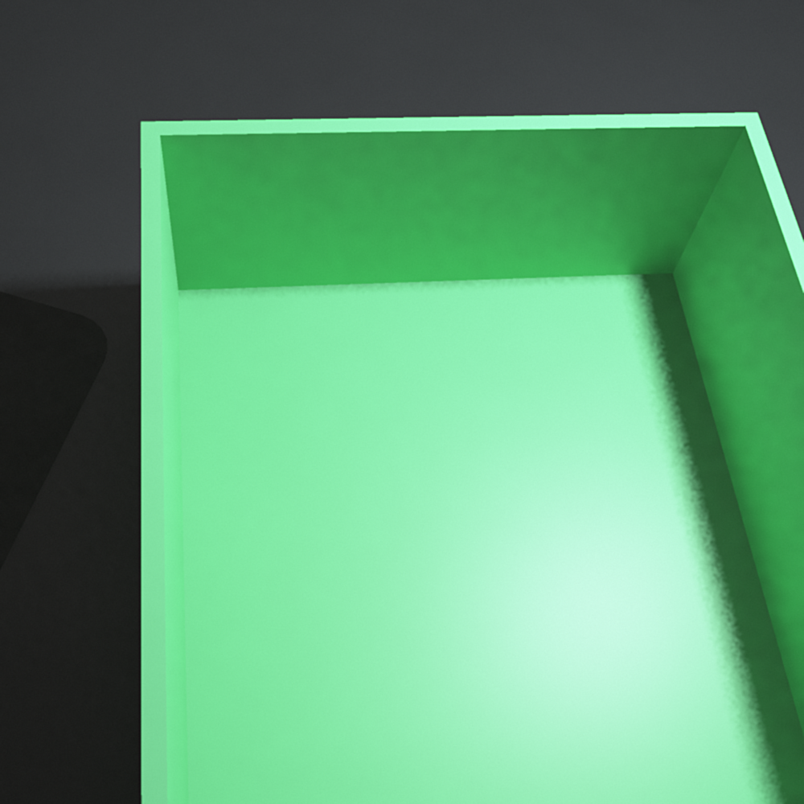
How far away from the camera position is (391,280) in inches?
18.17

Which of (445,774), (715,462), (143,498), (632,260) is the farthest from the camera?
(632,260)

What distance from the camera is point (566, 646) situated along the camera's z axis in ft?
1.287

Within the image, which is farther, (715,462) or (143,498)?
(715,462)

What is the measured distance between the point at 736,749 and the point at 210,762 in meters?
0.170

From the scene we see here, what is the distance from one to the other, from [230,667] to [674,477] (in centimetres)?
17.6

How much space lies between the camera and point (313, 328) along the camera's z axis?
44.8 centimetres

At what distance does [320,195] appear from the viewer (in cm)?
41.2

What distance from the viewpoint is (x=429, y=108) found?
517 mm

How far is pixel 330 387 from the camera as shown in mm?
435

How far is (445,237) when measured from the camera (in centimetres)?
44.1

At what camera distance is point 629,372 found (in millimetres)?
452

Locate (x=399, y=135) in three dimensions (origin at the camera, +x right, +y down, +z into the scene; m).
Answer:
(-0.001, -0.090, 0.390)

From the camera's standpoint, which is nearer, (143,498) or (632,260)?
(143,498)

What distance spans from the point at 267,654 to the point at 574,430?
0.465ft

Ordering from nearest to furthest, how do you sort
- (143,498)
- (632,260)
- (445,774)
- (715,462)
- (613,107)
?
(143,498)
(445,774)
(715,462)
(632,260)
(613,107)

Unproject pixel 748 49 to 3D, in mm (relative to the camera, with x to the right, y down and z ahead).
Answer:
(166, -169, 557)

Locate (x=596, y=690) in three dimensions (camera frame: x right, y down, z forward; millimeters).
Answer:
(65, 96, 386)

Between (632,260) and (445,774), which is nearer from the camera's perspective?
(445,774)

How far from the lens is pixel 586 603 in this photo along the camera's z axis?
401 mm

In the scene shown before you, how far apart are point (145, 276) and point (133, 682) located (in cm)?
13.2

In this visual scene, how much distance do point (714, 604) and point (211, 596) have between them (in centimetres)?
17.4

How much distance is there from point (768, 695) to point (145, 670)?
0.707ft
